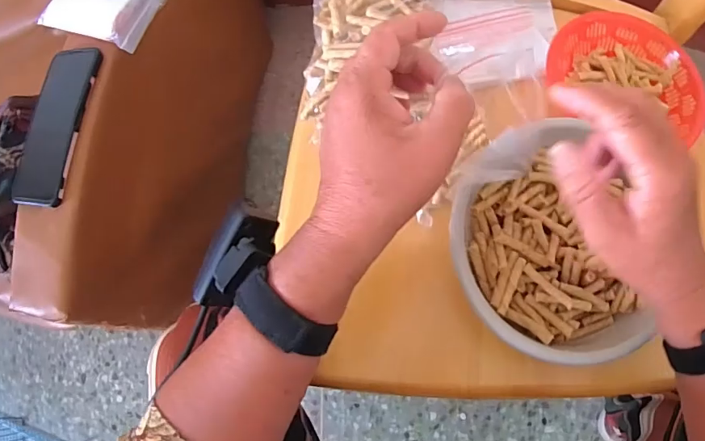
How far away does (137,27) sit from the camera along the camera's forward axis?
1.458 feet

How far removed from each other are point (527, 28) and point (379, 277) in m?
0.294

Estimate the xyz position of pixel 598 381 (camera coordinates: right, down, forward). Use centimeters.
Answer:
(20.8, 14.2, 37.7)

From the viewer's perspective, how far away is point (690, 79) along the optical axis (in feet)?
1.278

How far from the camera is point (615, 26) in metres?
0.418

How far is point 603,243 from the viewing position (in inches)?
9.77

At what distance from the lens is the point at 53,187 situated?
1.374 feet

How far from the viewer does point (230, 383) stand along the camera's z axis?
0.877ft

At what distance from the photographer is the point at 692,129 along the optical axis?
378 mm

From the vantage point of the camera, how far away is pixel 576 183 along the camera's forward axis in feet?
0.807

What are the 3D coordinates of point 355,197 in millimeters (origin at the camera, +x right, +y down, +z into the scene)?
(2, -12, 261)

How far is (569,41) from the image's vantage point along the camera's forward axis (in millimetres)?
417

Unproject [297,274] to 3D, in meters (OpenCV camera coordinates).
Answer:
(-0.030, 0.029, 0.266)
